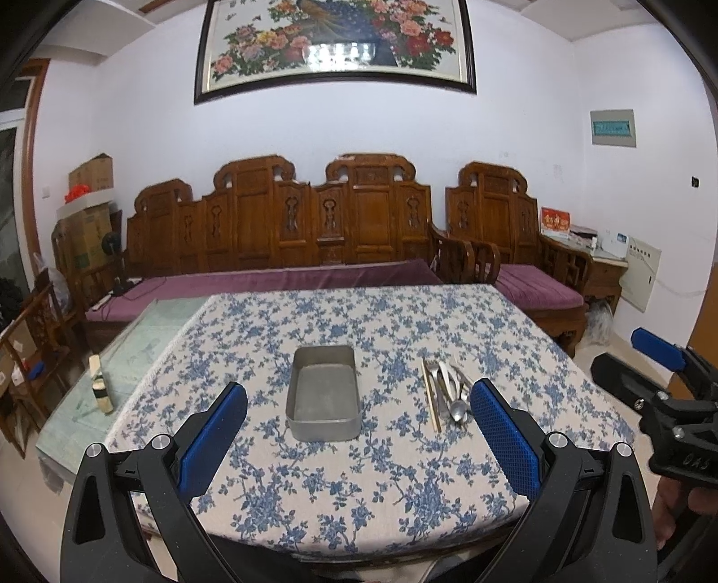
Question: whats closer to the camera the metal tin at <323, 395> or the tablecloth at <368, 489>
Answer: The tablecloth

Question: Judge whether the spot at pixel <336, 154> lies more than 900mm away from the camera.
Answer: Yes

Question: Order the spot at pixel <243, 477> and the spot at pixel <331, 130> by distance to the camera: which is closest?
Answer: The spot at pixel <243, 477>

Question: Identify the one closer to the camera: the spot at pixel <172, 368> or the spot at pixel <204, 165>.
Answer: The spot at pixel <172, 368>

Question: Work out how far the spot at pixel <136, 406> is from the camera's viewpoint.
Answer: 427mm

Question: the depth at the spot at pixel <191, 132>?
Answer: 1290mm

